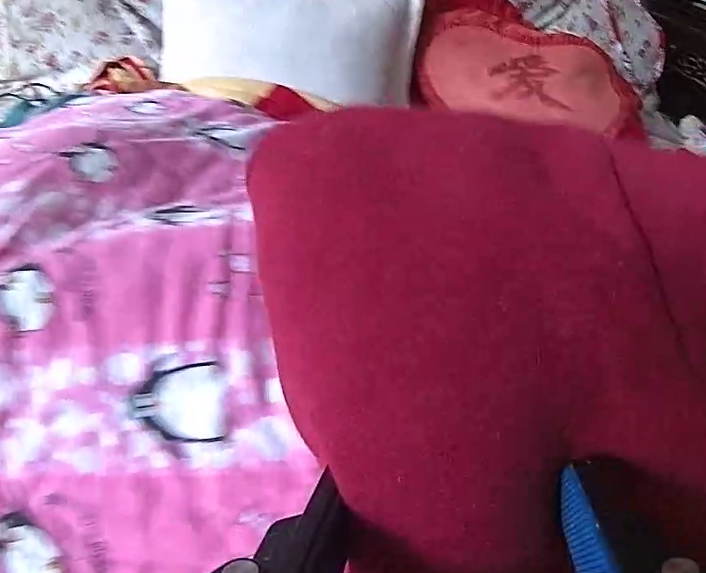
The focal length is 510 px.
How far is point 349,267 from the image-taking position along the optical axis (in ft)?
0.422

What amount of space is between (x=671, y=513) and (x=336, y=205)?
0.117m

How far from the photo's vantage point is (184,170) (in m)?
0.369

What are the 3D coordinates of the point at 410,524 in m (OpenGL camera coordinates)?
(0.011, -0.049, -0.097)

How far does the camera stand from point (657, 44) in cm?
85.3

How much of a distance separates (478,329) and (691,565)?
0.070 meters

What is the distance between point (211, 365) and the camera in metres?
0.245

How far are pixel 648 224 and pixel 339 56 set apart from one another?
2.081 feet

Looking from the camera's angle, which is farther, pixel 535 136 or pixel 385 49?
pixel 385 49

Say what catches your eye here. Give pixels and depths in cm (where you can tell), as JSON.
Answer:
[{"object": "bed", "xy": [14, 361]}, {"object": "garment", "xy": [512, 311], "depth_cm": 11.7}]

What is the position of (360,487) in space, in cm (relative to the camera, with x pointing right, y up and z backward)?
(0.1, -4.2, -10.3)

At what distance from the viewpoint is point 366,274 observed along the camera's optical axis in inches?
4.96

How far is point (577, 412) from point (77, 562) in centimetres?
21.8

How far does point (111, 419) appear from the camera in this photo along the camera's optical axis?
22.7 centimetres

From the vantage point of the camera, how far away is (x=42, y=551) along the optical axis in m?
0.183

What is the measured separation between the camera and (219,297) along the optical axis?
26.0 centimetres

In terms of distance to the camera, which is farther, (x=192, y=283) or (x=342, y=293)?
(x=192, y=283)

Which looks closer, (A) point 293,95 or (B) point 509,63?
(A) point 293,95
